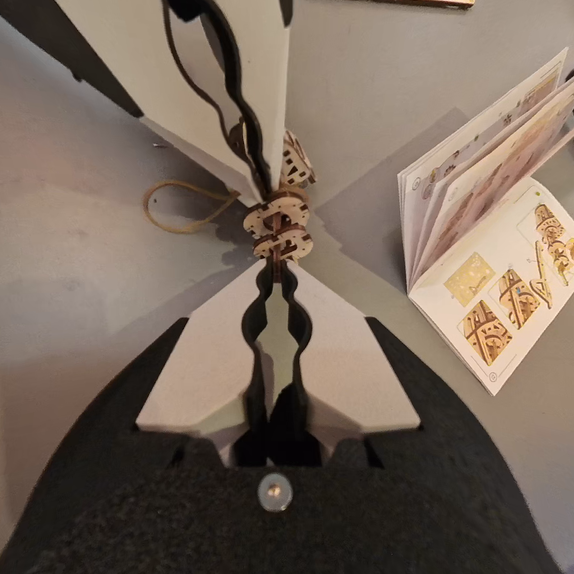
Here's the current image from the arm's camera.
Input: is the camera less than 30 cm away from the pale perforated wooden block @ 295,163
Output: yes
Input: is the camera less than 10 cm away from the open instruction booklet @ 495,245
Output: no
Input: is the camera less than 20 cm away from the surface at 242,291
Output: yes
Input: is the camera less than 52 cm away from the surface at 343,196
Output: yes
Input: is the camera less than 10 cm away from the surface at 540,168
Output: no
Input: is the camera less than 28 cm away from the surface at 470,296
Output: yes
